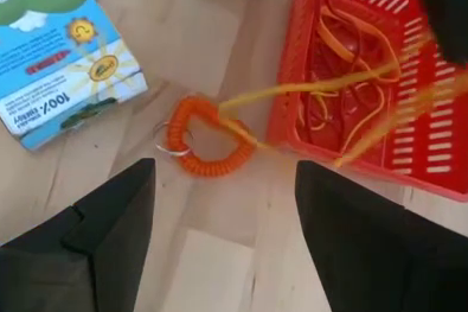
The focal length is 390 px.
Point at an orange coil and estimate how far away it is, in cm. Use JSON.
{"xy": [196, 106], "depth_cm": 22.9}
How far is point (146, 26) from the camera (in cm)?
24.2
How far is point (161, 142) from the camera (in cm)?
22.6
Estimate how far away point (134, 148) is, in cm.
22.1
